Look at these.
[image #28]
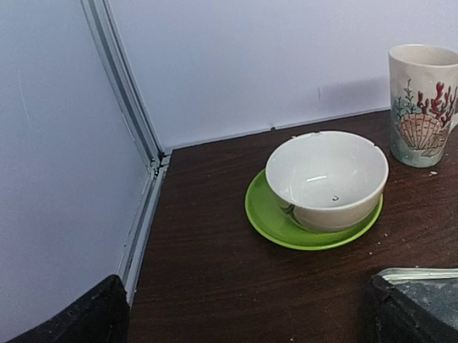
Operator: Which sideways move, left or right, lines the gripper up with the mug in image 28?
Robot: Right.
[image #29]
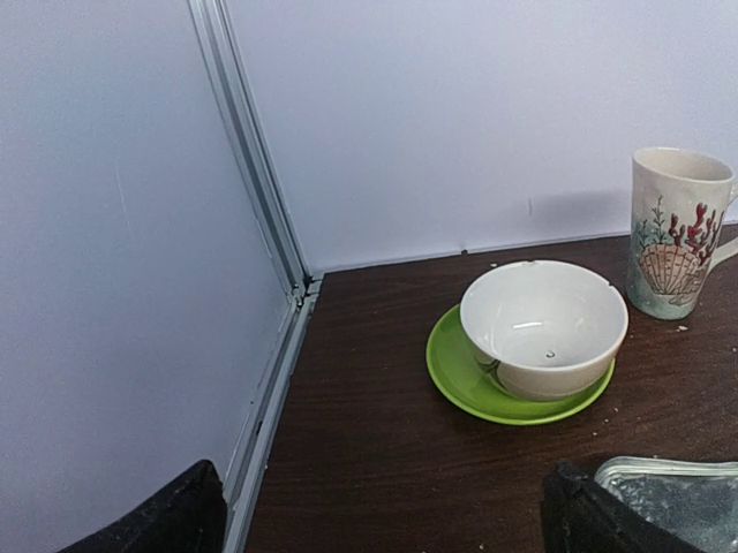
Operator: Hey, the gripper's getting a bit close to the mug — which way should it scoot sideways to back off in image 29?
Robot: Left.
